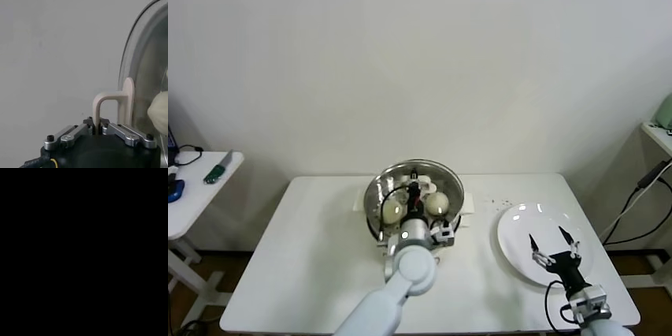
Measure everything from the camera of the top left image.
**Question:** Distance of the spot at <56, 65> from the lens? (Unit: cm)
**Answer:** 48.5 cm.

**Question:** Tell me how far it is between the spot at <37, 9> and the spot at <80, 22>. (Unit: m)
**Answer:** 0.140 m.

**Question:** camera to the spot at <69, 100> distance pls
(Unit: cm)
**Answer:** 49.7 cm.

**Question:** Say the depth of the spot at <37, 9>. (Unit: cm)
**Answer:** 46.7 cm.

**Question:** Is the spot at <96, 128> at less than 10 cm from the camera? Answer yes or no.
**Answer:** No.

